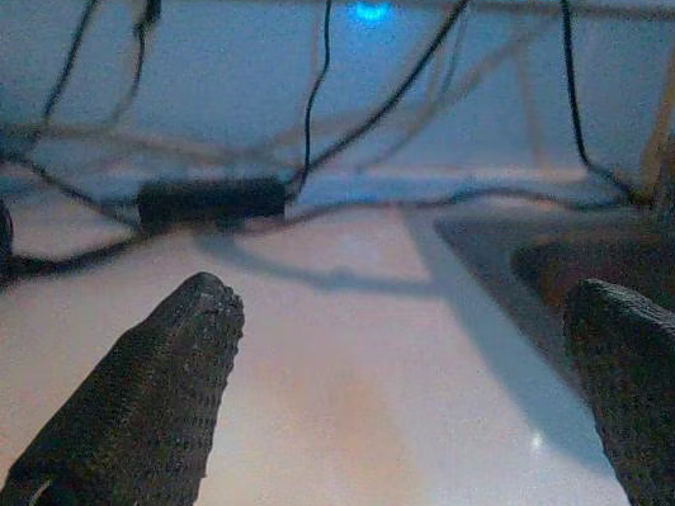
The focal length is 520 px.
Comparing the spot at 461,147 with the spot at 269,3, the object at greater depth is the spot at 461,147.
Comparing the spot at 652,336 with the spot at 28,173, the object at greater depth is the spot at 28,173.
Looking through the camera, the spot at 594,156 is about 0.535 m away.
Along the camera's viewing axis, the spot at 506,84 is 0.502 m out.
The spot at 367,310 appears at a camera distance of 0.329 m.
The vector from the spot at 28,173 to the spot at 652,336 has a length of 0.539 m.
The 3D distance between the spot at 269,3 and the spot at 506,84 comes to 0.236 m.
